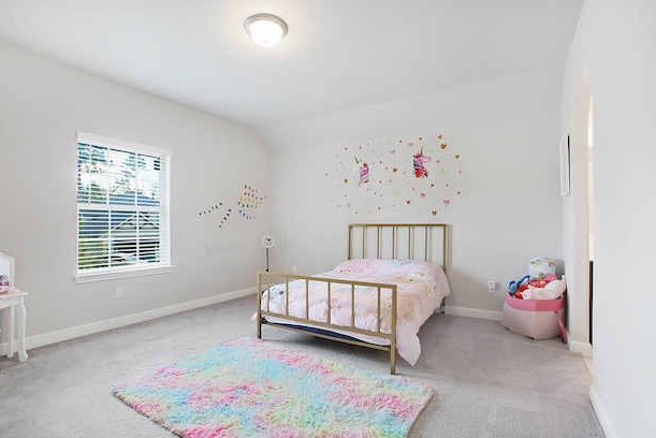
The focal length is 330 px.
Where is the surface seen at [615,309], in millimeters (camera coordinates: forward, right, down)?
(1652, 1412, 445)

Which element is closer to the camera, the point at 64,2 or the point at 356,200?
the point at 64,2

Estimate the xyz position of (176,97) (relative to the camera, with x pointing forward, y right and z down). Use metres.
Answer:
(3.89, -1.77, -1.43)

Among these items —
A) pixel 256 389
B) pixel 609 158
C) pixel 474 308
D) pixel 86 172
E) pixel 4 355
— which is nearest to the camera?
pixel 609 158

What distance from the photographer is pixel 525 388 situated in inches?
88.3

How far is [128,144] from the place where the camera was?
11.9 ft

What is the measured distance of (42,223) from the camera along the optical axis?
2979 mm

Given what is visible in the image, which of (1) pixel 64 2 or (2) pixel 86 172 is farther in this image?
(2) pixel 86 172

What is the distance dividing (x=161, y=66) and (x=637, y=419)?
4003mm

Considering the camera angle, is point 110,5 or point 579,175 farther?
point 579,175

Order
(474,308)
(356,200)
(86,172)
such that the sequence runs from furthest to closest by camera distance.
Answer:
(356,200) > (474,308) > (86,172)

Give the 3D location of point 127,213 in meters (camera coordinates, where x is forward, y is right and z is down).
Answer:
(3.71, -2.25, -0.07)

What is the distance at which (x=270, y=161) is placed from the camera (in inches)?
220

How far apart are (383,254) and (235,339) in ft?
7.45

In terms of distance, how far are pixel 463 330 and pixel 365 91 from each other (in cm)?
278

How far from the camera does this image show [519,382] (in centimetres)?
232

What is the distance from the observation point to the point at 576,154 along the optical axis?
279 cm

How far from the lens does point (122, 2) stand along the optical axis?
7.30ft

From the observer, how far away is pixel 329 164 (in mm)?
5049

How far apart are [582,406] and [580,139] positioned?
202cm

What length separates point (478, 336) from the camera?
328 centimetres

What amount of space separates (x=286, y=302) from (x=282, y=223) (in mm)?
2557

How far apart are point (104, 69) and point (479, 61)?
352 cm
